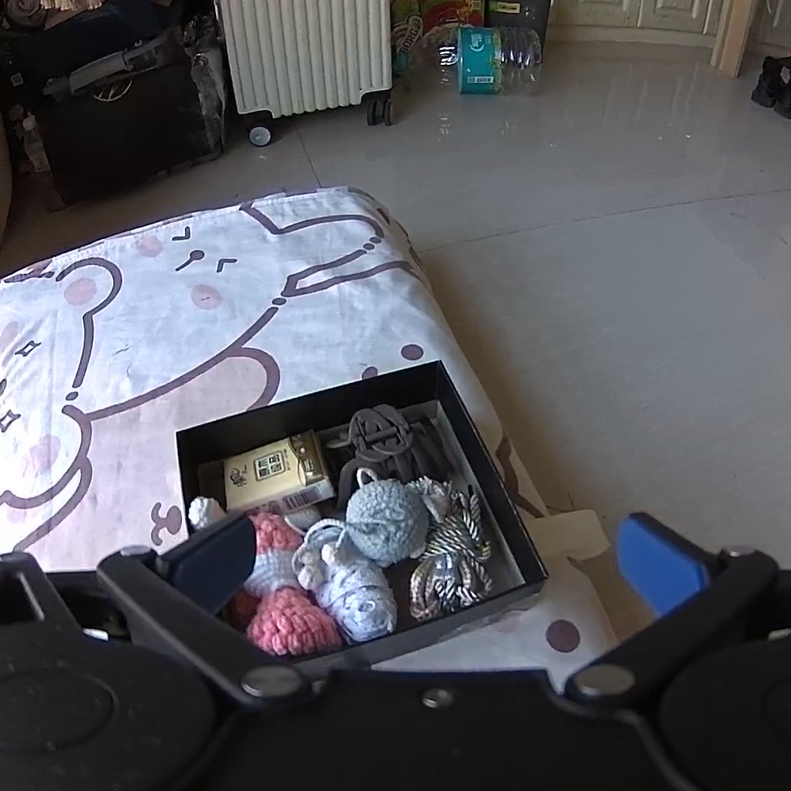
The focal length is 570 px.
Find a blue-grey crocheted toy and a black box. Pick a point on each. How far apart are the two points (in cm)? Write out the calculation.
Blue-grey crocheted toy: pixel (386, 515), depth ~ 33.7 cm
Black box: pixel (424, 387), depth ~ 43.2 cm
Difference across the image ~ 7.8 cm
Depth difference = 43.2 - 33.7 = 9.5 cm
Total distance = sqrt(difference across the image**2 + depth difference**2) = sqrt(7.8**2 + 9.5**2) = 12.3 cm
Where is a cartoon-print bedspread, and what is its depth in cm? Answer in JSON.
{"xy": [35, 404], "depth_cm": 46.1}
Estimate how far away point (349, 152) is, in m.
1.11
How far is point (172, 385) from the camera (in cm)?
48.2
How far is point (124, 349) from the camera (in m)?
0.51
